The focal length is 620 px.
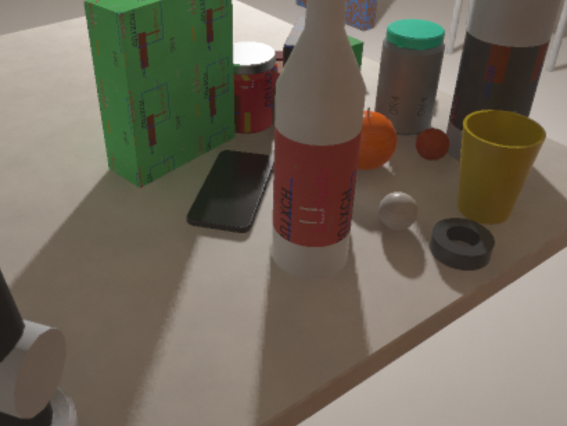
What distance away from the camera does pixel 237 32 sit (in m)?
1.117

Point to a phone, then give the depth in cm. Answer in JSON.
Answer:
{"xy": [232, 192], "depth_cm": 70.2}

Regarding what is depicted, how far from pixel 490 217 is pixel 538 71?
0.582ft

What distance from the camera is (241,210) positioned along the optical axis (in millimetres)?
675

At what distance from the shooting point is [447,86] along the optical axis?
92.34 inches

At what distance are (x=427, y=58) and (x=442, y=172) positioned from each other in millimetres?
139

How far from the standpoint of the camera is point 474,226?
2.129 feet

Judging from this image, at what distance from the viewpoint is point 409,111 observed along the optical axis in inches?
31.60

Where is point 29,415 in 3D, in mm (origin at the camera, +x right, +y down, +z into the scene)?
(-158, 125, 380)

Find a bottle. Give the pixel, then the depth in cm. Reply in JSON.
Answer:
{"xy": [318, 128], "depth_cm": 50.5}

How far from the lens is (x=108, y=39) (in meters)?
0.618

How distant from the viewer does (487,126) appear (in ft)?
2.234

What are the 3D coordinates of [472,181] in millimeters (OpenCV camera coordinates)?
(193, -35, 659)

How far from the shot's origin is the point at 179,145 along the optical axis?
73.6cm

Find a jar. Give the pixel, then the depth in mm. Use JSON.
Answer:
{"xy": [409, 74], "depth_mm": 772}
